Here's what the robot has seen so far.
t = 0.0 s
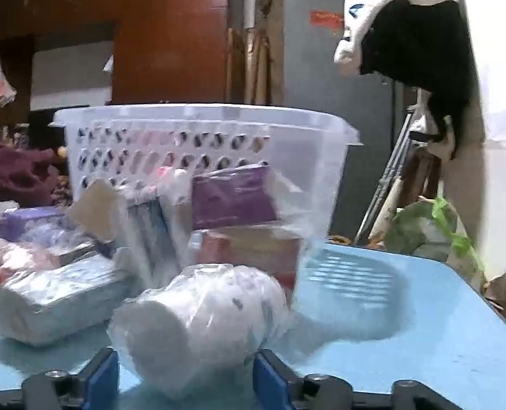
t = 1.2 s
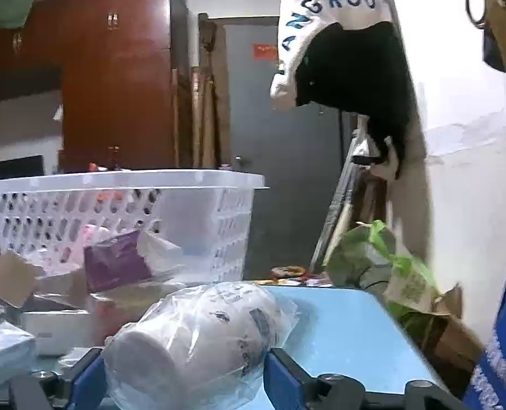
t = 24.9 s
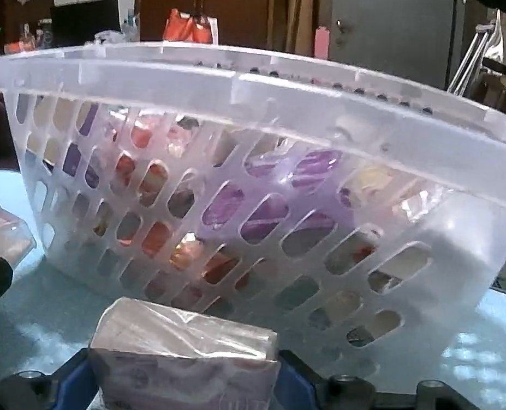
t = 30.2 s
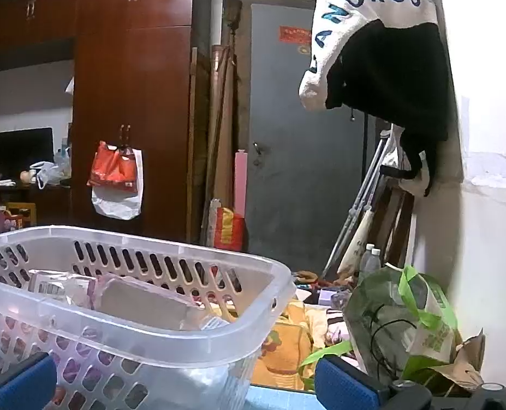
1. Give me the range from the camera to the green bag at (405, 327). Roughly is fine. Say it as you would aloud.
thirty-five inches
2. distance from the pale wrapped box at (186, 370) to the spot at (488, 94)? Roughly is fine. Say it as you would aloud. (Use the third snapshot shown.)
sixty-four inches
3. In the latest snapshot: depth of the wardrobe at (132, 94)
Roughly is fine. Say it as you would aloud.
ninety-three inches
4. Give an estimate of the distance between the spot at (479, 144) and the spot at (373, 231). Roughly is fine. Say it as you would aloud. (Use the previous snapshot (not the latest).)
two inches
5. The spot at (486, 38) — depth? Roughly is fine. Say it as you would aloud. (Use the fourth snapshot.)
thirty-four inches
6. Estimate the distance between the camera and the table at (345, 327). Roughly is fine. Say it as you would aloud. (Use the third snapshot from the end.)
thirteen inches
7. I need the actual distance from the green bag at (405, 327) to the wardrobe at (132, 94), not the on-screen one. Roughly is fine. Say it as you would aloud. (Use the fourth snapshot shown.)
eighty-one inches
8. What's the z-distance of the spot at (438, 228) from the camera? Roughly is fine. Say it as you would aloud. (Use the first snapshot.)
thirty inches
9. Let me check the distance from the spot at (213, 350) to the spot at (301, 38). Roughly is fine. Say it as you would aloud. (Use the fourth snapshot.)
one hundred five inches
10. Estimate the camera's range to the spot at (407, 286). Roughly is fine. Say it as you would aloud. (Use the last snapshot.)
twenty-seven inches
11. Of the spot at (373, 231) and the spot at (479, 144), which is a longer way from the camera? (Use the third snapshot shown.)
the spot at (373, 231)
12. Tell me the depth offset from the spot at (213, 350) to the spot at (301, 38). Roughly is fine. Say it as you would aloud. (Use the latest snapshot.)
ninety-three inches
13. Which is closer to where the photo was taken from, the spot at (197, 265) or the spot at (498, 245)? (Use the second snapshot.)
the spot at (197, 265)
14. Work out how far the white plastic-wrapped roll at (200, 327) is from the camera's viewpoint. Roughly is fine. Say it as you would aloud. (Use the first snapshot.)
five inches
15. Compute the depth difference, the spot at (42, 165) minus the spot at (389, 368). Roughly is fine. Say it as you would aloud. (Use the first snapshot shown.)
thirty-seven inches
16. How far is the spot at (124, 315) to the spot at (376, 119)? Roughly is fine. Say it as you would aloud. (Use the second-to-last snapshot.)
four inches
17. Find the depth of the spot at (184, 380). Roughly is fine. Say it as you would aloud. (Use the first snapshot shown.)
four inches
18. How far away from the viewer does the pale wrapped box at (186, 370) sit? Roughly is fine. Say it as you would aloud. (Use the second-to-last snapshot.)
four inches
